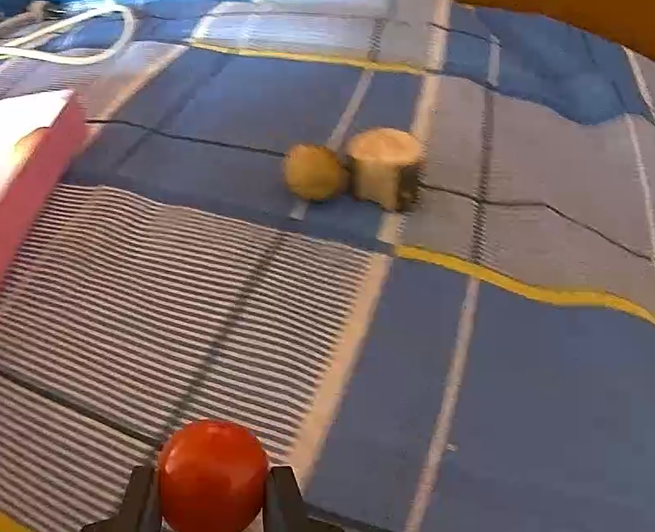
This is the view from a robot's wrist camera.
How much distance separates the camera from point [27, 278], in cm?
18.8 cm.
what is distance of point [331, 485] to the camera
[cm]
13.6 cm.
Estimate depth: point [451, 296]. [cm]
Its depth is about 18.8 cm.
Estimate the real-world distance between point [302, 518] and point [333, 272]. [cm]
11.5 cm or so.
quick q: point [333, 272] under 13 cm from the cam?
No.
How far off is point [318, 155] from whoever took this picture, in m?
Estimated at 0.214 m.
